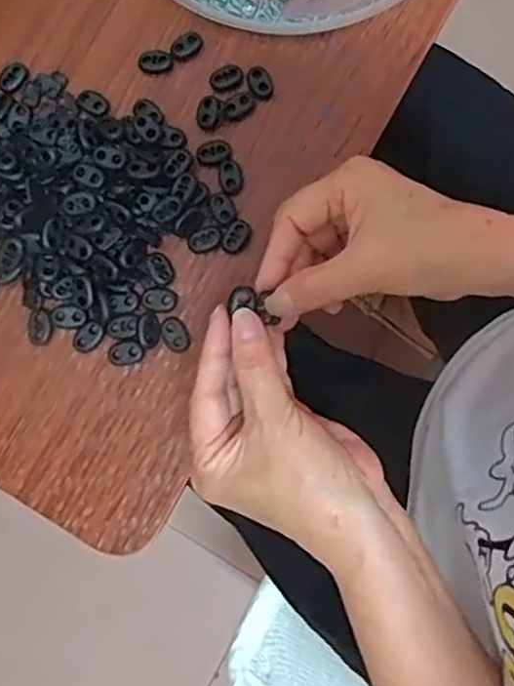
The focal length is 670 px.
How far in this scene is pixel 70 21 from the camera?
0.431 m

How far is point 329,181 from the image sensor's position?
1.044 feet

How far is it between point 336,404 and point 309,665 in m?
0.243

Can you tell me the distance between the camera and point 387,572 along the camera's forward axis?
12.42 inches

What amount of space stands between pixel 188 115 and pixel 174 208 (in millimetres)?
63

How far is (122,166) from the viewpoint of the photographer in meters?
0.406

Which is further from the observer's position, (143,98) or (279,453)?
(143,98)

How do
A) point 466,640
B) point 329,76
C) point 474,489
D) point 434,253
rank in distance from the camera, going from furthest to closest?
point 329,76, point 474,489, point 466,640, point 434,253

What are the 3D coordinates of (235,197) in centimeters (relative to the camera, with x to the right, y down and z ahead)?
(-1.3, -9.3, 41.1)

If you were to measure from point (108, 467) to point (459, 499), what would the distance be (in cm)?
20.5

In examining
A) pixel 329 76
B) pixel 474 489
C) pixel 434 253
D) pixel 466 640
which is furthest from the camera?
pixel 329 76

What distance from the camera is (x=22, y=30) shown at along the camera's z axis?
43.2 centimetres

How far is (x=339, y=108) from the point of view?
1.343ft

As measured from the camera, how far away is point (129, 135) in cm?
41.0

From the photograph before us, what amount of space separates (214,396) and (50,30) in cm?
28.1

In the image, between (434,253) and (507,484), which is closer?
(434,253)

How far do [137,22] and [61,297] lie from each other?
18.8cm

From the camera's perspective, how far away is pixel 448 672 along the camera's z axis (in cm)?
32.6

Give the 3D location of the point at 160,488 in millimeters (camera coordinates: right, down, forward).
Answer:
(-56, 83, 416)

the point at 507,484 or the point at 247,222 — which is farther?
the point at 247,222

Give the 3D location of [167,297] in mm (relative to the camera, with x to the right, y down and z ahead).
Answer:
(-55, -30, 412)

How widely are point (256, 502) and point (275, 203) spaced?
182mm

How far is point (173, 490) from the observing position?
16.39 inches
